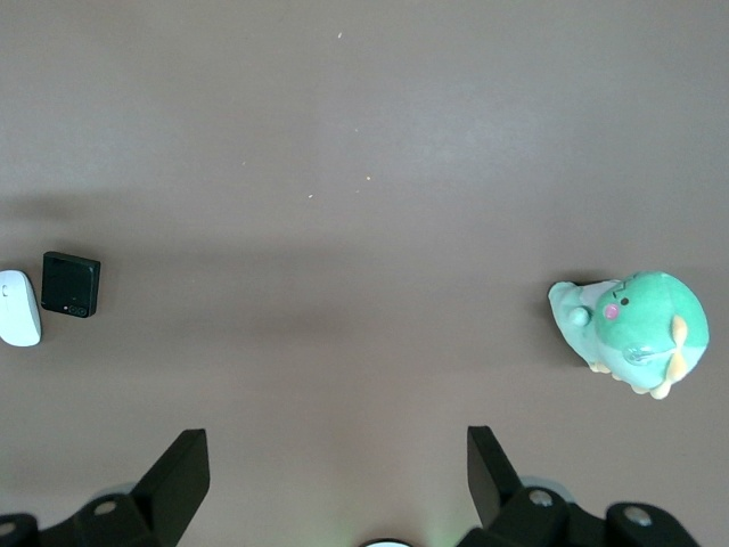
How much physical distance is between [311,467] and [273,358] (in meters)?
0.185

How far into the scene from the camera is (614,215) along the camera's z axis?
579 millimetres

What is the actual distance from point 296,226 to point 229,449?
360mm

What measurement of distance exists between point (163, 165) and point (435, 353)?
0.453 metres

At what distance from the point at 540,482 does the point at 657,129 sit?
1.711 ft

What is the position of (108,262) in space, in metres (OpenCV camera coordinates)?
(-0.365, -0.018, 0.618)

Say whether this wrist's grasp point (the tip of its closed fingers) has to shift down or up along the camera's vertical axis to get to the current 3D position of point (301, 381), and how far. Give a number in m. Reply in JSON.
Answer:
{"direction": "down", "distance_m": 0.095}

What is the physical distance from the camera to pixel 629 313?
0.449 meters

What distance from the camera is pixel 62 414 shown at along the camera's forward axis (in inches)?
26.44

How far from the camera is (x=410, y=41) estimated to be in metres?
0.545

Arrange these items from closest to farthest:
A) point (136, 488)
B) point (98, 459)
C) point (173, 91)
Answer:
point (136, 488) → point (173, 91) → point (98, 459)

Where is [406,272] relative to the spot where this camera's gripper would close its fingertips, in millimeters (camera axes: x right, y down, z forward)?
(64, -63, 442)

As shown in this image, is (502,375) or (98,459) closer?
(502,375)

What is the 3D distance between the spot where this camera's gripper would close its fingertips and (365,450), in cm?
54.0

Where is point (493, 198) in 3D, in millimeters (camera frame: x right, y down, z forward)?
(167, -101, 581)

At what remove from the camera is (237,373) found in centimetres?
64.5

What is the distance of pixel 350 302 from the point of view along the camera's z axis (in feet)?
2.025

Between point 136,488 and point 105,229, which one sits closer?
point 136,488

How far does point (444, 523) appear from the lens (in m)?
0.683

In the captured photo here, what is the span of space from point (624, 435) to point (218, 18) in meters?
0.800

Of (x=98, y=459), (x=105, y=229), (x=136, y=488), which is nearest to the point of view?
(x=136, y=488)

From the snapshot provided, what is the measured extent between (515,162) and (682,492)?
558 mm

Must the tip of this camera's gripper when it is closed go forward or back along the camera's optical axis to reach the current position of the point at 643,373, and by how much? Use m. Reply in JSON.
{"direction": "forward", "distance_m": 0.289}

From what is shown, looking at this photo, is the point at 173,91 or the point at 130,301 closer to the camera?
the point at 173,91

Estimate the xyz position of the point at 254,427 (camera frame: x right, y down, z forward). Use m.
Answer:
(-0.170, 0.230, 0.662)

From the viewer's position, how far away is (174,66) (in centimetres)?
56.1

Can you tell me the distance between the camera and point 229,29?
0.550 meters
